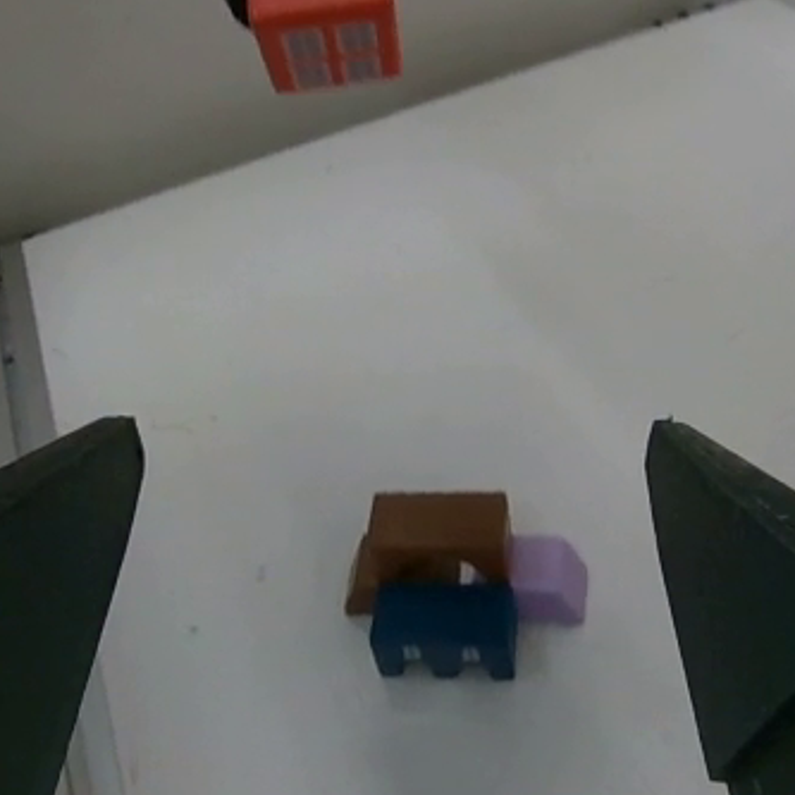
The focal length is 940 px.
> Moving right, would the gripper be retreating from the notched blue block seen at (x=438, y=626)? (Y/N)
N
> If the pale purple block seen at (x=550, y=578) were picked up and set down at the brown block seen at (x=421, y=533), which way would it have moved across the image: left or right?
Left
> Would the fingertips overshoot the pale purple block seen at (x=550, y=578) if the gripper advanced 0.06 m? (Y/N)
N
